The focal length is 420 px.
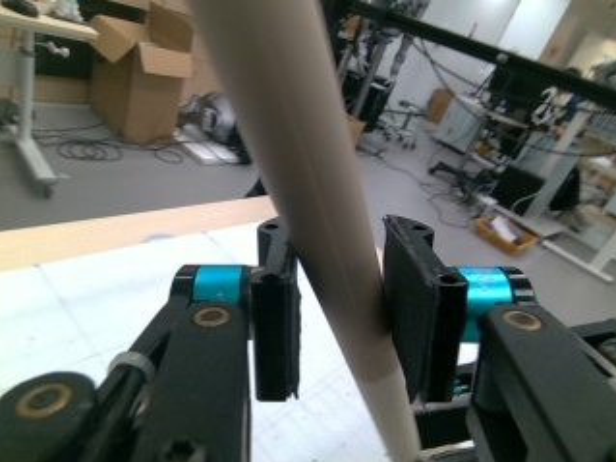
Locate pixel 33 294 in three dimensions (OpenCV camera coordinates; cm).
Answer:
(-24.9, 5.8, 37.5)

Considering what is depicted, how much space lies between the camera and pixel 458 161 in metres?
4.492

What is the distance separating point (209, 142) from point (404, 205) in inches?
53.87

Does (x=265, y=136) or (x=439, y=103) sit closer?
(x=265, y=136)

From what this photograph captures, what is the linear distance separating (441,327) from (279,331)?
3.0cm

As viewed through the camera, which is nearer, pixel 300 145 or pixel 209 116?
pixel 300 145

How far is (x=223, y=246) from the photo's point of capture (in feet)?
1.789

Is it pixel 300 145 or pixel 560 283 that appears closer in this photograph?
pixel 300 145

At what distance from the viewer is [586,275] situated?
2954mm

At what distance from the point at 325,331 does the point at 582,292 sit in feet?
9.165

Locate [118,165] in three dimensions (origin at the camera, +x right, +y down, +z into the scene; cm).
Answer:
(-92.0, -31.9, 201.9)

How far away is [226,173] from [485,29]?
4.121 metres

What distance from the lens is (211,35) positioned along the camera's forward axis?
0.060 metres

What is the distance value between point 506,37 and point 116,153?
4685mm

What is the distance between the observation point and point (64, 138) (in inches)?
81.70

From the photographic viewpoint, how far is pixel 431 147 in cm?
482.4

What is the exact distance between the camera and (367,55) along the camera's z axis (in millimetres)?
3700

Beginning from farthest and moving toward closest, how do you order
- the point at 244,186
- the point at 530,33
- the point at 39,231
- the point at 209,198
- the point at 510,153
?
the point at 530,33 → the point at 510,153 → the point at 244,186 → the point at 209,198 → the point at 39,231

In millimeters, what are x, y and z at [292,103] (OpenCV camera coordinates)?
(-2, -20, 65)

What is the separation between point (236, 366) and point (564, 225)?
4.456m

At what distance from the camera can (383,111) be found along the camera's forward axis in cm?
422.1

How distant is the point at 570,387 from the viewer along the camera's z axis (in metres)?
0.057

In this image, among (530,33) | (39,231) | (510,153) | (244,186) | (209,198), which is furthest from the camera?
(530,33)
